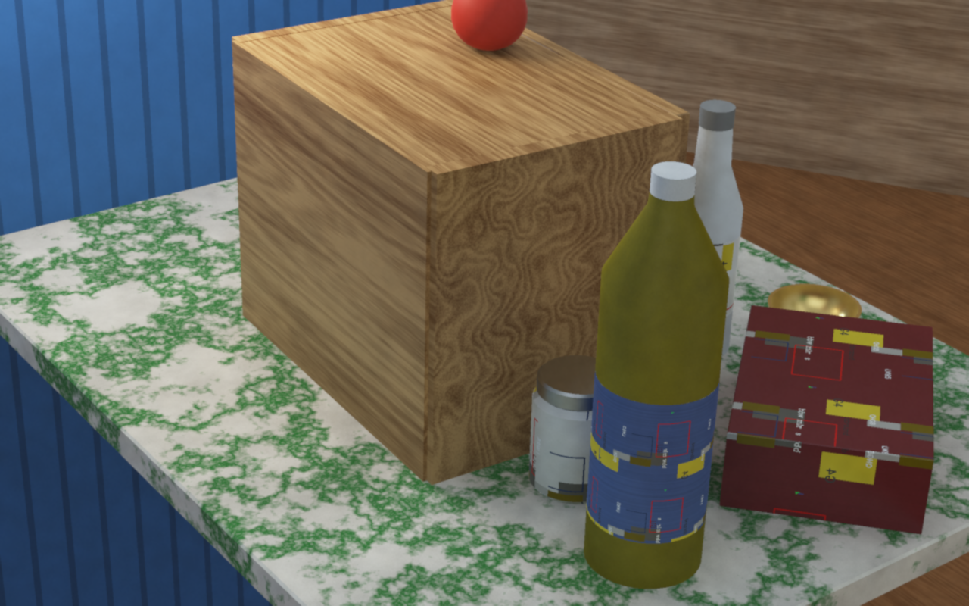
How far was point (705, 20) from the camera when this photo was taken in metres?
3.880

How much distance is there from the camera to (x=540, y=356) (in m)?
1.430

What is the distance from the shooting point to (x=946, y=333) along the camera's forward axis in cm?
329.2

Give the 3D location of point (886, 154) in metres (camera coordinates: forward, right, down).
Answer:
(3.867, 0.864, -0.319)

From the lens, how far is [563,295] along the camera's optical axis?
1.416 metres

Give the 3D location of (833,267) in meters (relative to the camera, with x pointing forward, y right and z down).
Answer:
(3.523, 0.682, -0.069)

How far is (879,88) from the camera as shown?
12.502 feet

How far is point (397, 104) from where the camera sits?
1.420 metres

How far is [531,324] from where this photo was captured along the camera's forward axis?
55.52 inches

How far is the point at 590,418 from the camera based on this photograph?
1362 millimetres

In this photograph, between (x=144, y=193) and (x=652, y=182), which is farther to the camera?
(x=144, y=193)

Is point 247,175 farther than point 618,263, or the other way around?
point 247,175

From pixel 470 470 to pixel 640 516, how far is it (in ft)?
0.660

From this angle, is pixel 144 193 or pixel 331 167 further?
pixel 144 193

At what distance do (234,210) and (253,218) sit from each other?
28.4cm

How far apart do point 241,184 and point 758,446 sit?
524mm

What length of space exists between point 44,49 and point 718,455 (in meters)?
0.773
